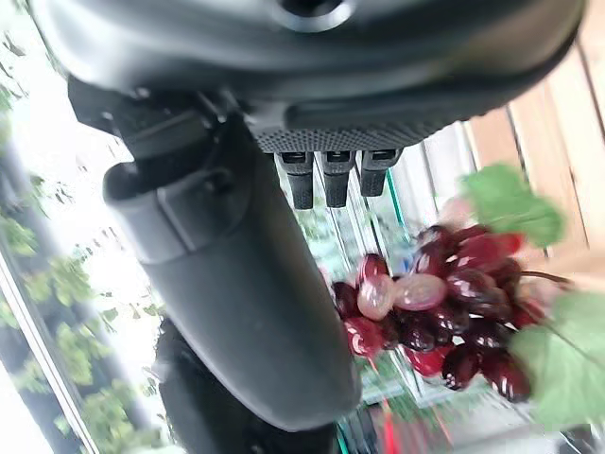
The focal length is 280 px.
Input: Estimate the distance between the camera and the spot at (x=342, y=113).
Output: 2.5 inches
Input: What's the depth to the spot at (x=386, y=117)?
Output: 2.7 inches
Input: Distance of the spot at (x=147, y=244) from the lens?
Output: 2.5 inches
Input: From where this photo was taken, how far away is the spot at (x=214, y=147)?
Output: 2.3 inches
